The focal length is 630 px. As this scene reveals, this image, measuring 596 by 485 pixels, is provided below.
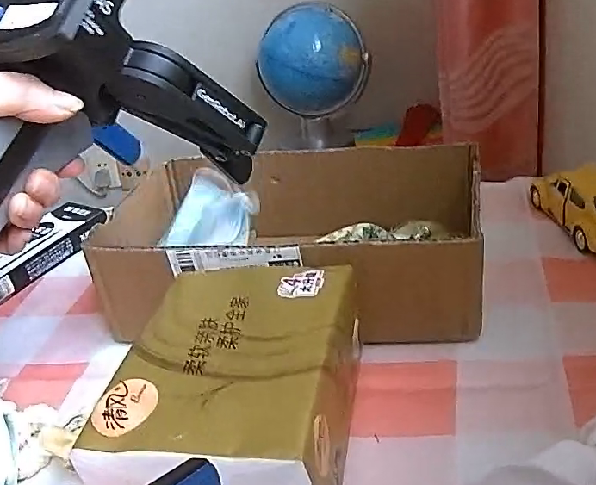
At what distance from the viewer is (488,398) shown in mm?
294

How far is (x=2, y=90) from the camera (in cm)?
24.8

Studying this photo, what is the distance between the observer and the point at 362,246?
31.7 cm

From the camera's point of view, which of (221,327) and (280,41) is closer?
(221,327)

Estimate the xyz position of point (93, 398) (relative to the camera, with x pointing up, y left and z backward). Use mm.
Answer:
(-85, 121, -352)

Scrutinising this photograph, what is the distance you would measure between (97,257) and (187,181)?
0.13 metres

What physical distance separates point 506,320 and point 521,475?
0.15 m

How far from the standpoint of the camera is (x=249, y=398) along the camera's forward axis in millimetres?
233

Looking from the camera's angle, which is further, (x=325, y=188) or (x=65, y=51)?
(x=325, y=188)

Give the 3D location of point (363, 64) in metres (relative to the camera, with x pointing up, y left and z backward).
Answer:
(0.330, -0.112, -1.155)

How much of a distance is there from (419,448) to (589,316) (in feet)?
0.46

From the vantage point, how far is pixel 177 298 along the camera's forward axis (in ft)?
1.01

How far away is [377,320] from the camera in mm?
337

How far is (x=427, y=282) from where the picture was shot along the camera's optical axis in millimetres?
320

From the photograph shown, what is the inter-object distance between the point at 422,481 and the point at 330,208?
23.9 centimetres

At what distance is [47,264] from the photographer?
51.7 centimetres
